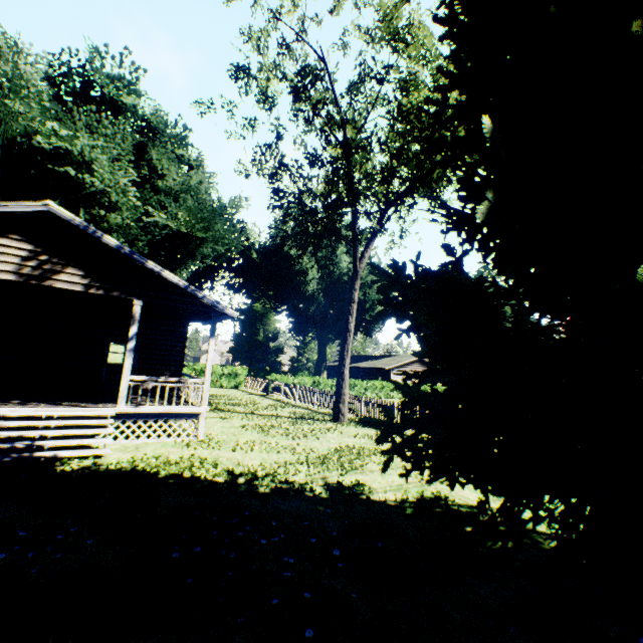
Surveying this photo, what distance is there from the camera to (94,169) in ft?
64.6

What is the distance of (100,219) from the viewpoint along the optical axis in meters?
22.3

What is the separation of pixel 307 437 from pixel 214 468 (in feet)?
16.9

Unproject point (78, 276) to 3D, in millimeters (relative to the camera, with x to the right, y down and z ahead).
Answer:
(-7246, -1335, 9602)

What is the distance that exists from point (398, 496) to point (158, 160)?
33529 mm

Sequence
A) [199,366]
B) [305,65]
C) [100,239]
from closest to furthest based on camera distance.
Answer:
1. [100,239]
2. [305,65]
3. [199,366]

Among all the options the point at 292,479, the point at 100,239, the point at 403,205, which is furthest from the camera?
the point at 403,205

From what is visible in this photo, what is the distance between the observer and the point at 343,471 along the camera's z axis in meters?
8.87

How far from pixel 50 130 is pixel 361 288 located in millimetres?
31062

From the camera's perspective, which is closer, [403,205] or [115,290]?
[115,290]

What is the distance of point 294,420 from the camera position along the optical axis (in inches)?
650

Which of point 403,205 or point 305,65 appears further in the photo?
point 403,205

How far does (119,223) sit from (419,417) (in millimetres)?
24466

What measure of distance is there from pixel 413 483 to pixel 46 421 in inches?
390

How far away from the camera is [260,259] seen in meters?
46.7

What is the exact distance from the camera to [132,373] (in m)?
23.0

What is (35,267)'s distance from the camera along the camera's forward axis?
907 cm

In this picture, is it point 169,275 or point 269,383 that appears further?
point 269,383

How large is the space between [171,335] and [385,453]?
13790 mm

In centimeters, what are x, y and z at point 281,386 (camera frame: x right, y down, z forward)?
(-334, 545, 2703)

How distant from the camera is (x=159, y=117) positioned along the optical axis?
27.8 m

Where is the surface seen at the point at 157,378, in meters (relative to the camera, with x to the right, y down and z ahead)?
(-5.41, 1.87, 10.59)

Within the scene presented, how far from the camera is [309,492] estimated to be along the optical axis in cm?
718
